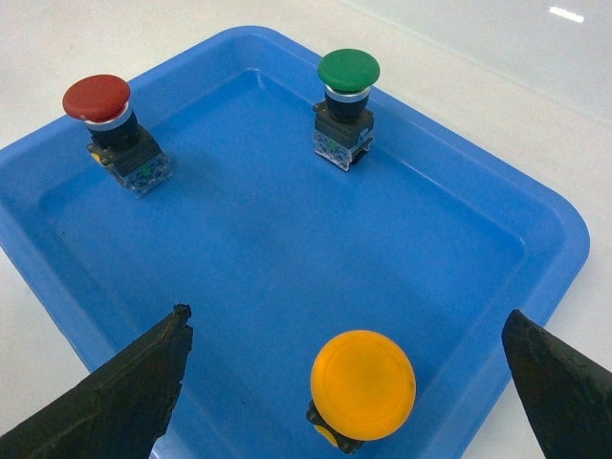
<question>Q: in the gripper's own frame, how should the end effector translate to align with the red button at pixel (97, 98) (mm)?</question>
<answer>left: 134mm, then up: 31mm</answer>
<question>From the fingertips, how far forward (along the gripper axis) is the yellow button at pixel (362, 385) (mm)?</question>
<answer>roughly 15mm</answer>
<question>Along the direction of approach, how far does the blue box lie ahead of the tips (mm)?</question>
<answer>roughly 140mm</answer>
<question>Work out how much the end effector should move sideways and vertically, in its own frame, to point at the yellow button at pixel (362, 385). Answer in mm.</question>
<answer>right: 9mm, then down: 44mm</answer>
